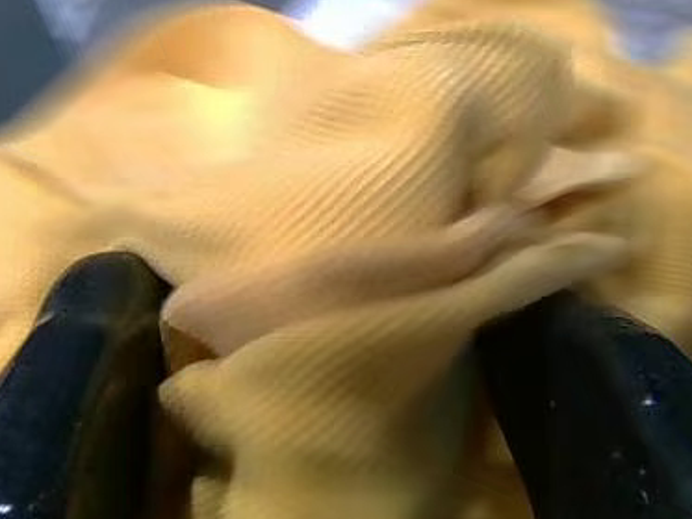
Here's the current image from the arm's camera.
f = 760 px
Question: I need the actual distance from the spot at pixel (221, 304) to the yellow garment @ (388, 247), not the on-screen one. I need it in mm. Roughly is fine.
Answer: about 17 millimeters

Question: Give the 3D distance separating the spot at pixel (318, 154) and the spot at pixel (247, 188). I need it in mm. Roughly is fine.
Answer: about 8 millimeters

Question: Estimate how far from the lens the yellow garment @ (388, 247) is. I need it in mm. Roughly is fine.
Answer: about 72 millimeters

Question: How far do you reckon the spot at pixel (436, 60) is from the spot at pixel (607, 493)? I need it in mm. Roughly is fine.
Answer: about 47 millimeters

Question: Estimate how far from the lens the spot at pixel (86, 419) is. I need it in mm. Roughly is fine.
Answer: about 62 millimeters

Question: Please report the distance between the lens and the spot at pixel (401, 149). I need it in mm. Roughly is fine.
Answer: about 75 millimeters

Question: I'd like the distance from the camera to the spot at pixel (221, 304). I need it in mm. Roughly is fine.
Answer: about 74 millimeters

